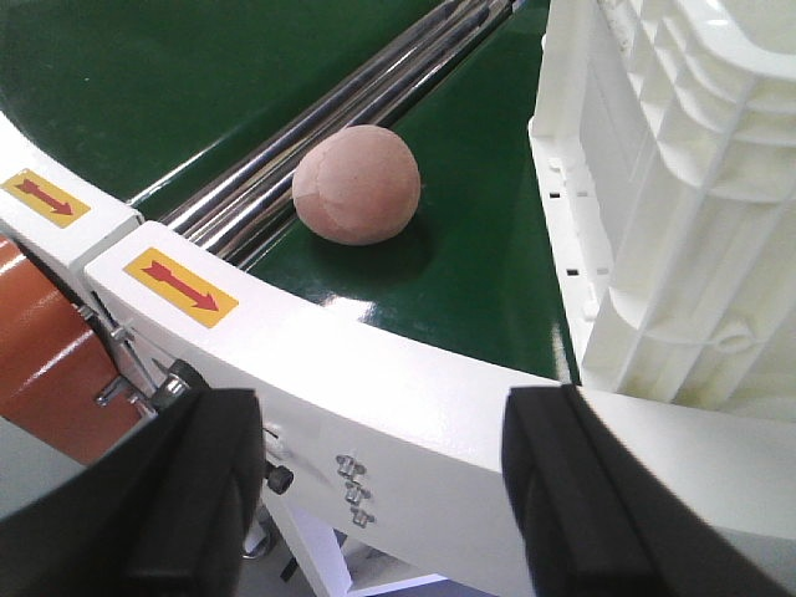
(1) How much jaw opening does the brown ball located at (357, 180) require? [centimeters]
Solution: 8.9 cm
(2) From the camera, how far is the brown ball located at (357, 180)? [centimeters]
Solution: 41.3 cm
